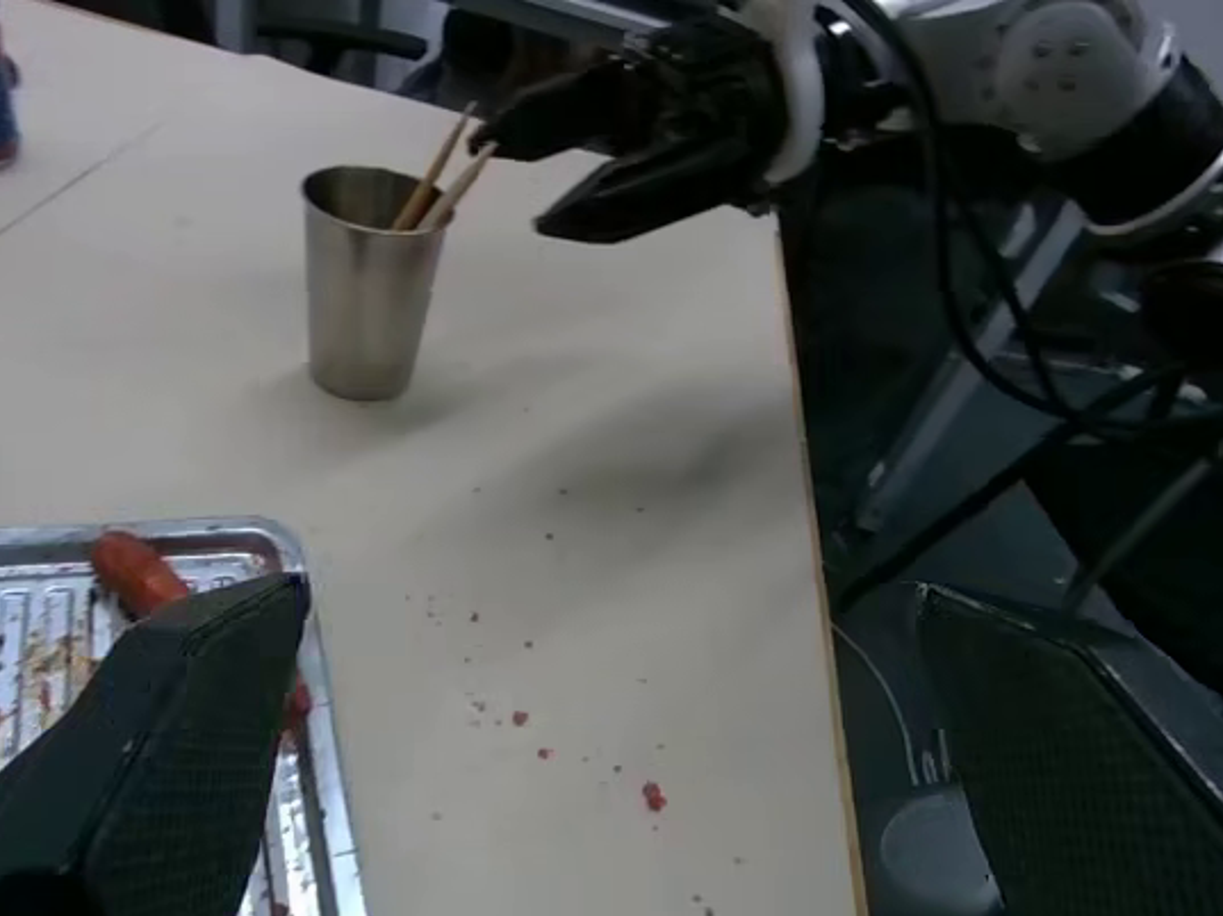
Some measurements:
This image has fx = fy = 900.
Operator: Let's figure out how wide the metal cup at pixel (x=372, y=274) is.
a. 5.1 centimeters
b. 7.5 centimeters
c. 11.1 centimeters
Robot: a
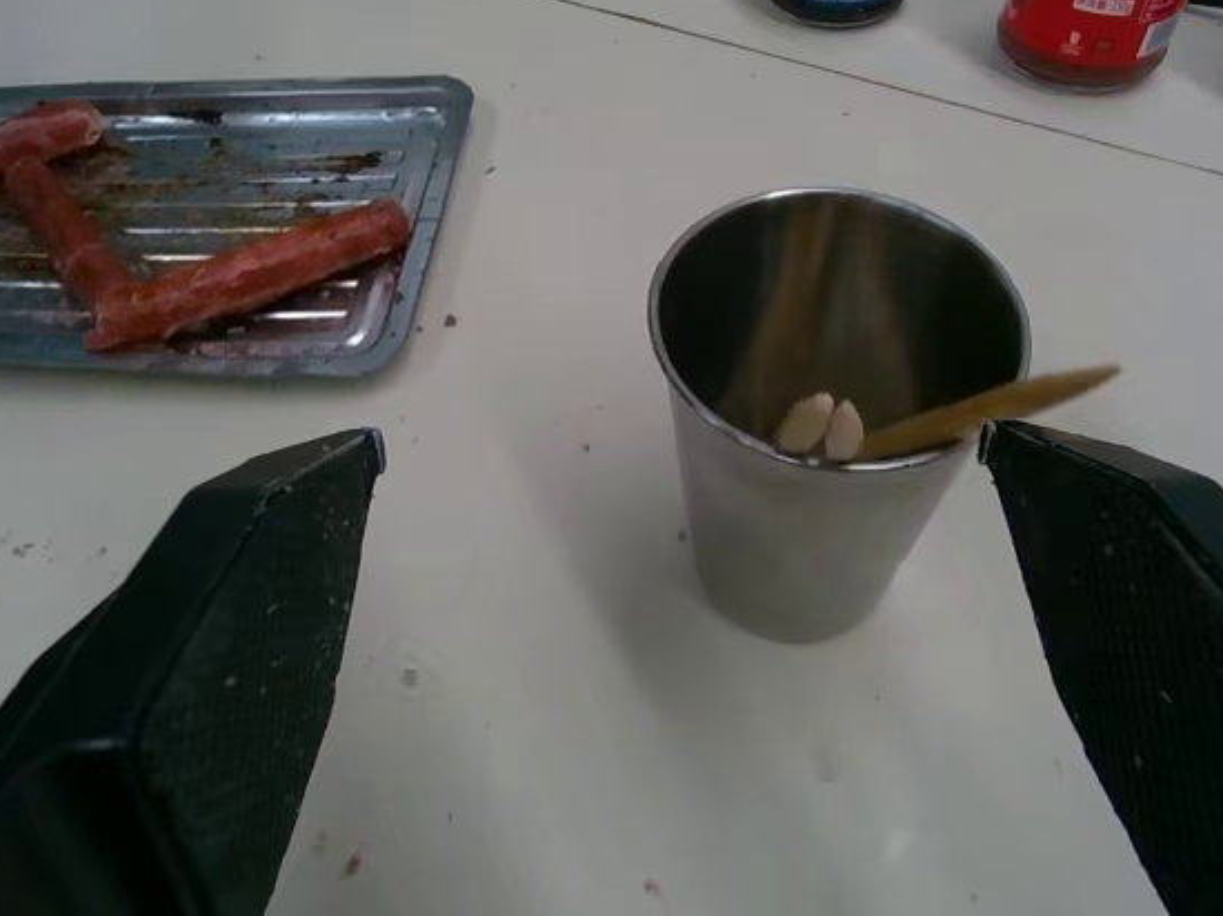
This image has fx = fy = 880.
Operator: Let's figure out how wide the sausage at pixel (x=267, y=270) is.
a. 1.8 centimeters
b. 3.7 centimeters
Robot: a
